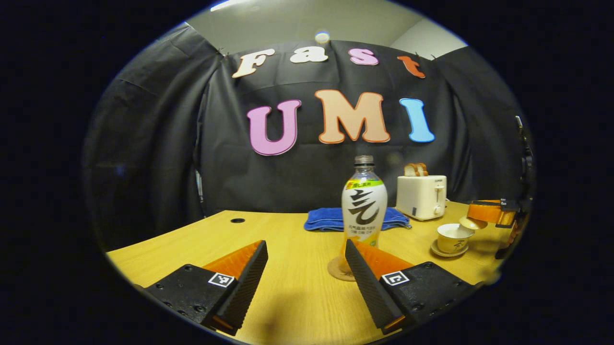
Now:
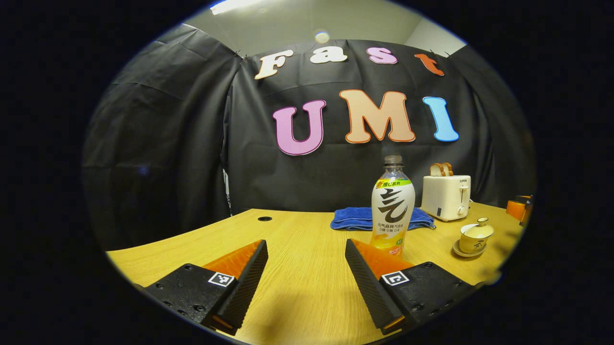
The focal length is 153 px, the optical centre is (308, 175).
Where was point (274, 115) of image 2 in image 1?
[248, 114]
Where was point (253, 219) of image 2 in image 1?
[226, 221]
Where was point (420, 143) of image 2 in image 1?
[394, 143]
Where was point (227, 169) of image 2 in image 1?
[200, 169]
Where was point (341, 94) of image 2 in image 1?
[317, 94]
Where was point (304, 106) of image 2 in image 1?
[279, 106]
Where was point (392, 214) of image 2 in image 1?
[363, 216]
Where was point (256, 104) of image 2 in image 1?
[231, 102]
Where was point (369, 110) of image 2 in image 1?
[344, 111]
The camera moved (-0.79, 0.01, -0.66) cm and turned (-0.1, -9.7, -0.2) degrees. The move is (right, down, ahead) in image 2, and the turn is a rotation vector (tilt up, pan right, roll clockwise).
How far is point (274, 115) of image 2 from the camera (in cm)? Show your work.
Same point in image 1: (248, 114)
Lens distortion: too large to triangulate
Estimated depth ≈ 88.9 cm
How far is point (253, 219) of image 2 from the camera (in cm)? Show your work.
Same point in image 1: (226, 221)
Lens distortion: too large to triangulate
Estimated depth ≈ 53.9 cm
